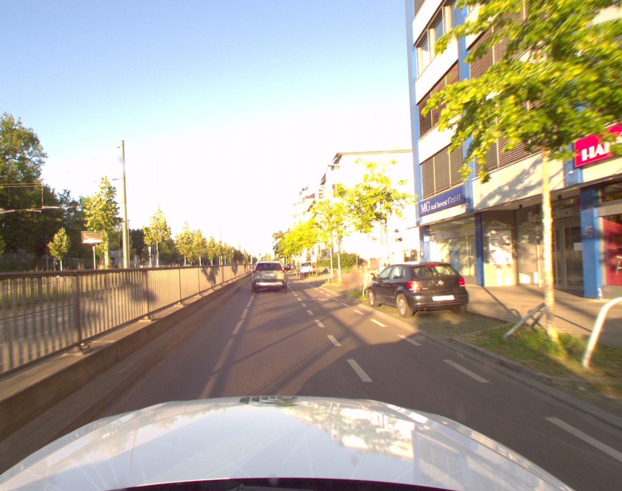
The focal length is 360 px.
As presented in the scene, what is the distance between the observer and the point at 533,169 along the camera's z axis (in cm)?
1245

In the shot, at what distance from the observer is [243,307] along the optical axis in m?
12.0

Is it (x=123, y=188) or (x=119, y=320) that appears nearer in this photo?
(x=119, y=320)

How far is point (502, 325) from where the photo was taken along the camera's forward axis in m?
7.68

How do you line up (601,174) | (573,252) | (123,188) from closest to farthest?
1. (601,174)
2. (573,252)
3. (123,188)

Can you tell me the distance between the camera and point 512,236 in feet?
52.2

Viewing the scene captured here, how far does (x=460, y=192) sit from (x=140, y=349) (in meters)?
14.9

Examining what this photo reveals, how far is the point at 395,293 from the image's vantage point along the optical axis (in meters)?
10.5

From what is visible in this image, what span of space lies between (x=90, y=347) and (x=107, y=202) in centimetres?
1772

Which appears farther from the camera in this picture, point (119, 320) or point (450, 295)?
point (450, 295)

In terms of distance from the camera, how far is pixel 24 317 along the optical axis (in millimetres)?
3099

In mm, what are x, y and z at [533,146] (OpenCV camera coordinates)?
(3404, -1524, 6221)

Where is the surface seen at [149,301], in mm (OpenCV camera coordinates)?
(-3151, 1067, 6461)

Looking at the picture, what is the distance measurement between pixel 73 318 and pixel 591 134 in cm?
712

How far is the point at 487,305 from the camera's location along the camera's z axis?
413 inches

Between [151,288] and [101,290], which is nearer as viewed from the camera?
[101,290]

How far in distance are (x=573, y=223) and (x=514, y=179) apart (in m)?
2.31

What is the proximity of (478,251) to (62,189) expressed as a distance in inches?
2681

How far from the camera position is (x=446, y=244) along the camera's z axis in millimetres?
20154

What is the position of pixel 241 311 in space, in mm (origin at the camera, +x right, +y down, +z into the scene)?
(-2276, 2078, 11084)

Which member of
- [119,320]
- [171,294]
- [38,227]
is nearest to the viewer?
[119,320]

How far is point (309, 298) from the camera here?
1494cm

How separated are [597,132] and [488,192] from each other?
9.96m
